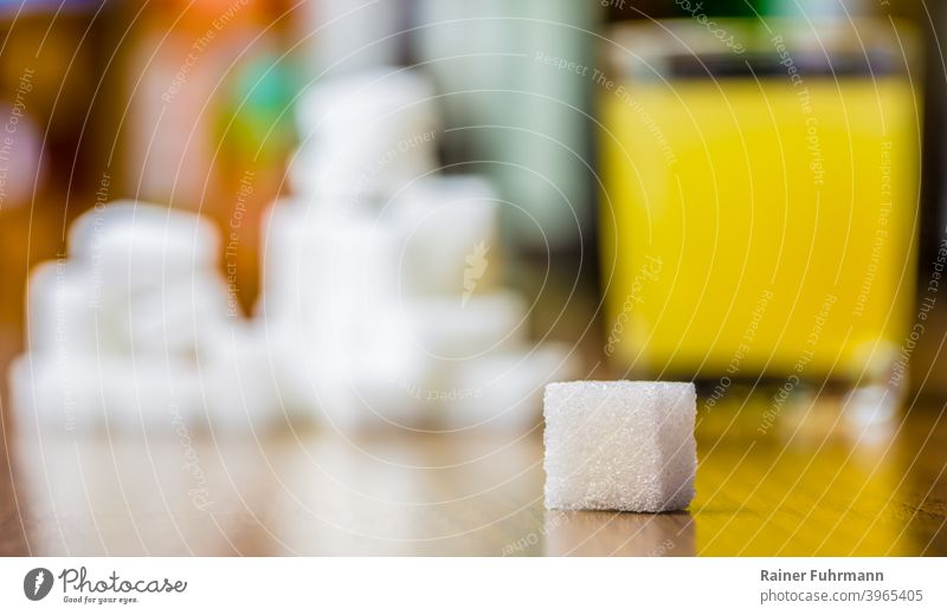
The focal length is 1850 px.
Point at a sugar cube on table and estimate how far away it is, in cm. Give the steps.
Pixel: (619, 445)
Opposite edges: (546, 445), (695, 445)
Size in pixels = 695 − 546 = 149 px
Actual size ≈ 2.1 cm
Depth = focal length × actual size / size in pixels = 1850 × 2.1 / 149 = 26.1 cm
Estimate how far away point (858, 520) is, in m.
0.265
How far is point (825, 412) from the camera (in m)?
0.362
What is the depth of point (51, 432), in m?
0.345
